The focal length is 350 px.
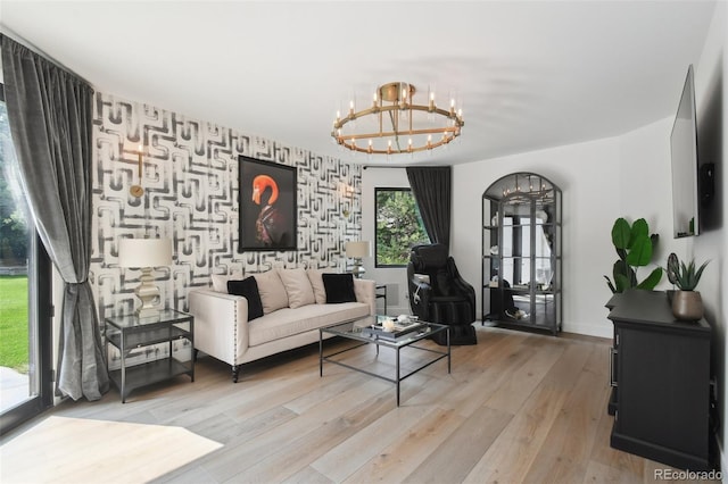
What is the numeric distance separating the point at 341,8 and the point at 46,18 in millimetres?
1651

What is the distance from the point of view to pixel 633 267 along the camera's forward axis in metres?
3.95

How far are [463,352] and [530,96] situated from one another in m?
2.52

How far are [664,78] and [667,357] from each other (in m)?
2.12

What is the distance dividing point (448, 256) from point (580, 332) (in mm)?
1875

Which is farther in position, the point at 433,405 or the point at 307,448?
the point at 433,405

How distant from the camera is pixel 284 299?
385cm

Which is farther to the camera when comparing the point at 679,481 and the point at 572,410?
the point at 572,410

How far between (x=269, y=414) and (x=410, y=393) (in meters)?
1.05

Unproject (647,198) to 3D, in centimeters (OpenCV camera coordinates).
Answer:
(313, -48, 388)

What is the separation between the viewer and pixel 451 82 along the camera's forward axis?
2664mm

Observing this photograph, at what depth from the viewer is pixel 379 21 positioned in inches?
76.6

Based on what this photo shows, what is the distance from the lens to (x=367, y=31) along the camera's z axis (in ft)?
6.70

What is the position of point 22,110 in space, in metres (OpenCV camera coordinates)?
(-2.14, -0.82, 2.21)

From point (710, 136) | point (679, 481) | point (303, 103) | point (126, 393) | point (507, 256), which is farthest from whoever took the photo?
point (507, 256)

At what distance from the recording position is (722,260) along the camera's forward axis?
182cm

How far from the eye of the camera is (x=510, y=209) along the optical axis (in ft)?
15.3

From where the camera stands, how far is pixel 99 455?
195 centimetres

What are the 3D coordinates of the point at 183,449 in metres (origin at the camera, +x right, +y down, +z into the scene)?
(-1.02, 1.18, 2.00)

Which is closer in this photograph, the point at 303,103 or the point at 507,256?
the point at 303,103

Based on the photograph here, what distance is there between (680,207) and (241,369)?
12.1 feet

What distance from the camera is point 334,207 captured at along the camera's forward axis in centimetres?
506

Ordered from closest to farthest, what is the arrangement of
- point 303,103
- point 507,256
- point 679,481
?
1. point 679,481
2. point 303,103
3. point 507,256
